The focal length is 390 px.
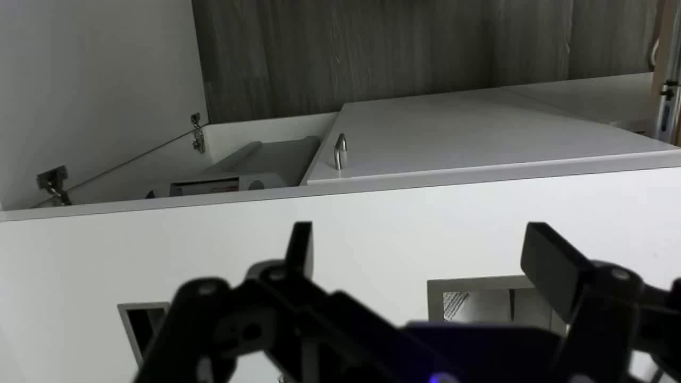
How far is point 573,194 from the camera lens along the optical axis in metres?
0.438

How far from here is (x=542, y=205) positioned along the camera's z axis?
1.453 ft

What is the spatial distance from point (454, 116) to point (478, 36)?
0.501m

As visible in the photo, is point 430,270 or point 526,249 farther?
point 430,270

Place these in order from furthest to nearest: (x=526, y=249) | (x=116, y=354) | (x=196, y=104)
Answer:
(x=196, y=104) → (x=116, y=354) → (x=526, y=249)

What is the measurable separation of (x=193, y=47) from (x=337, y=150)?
0.814 meters

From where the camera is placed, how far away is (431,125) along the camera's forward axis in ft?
2.582

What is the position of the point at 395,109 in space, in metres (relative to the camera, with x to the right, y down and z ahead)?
(0.138, -0.219, 1.026)

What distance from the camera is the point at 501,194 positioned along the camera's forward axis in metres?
0.442

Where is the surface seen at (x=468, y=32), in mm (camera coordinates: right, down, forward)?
(389, -496, 1207)

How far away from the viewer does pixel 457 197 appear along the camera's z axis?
0.446m

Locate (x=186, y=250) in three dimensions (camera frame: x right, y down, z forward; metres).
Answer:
(-0.194, 0.072, 0.486)

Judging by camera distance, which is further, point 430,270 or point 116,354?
point 116,354

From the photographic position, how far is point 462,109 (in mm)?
921

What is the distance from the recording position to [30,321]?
0.539 meters

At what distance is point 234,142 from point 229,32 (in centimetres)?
36.0

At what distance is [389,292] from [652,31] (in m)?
1.252

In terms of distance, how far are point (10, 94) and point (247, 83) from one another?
809 millimetres

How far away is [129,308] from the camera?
52.2cm

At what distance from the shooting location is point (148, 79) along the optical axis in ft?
2.986

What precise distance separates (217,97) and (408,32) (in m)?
0.666

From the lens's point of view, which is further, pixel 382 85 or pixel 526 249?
pixel 382 85

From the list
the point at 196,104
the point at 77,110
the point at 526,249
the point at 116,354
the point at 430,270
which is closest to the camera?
the point at 526,249
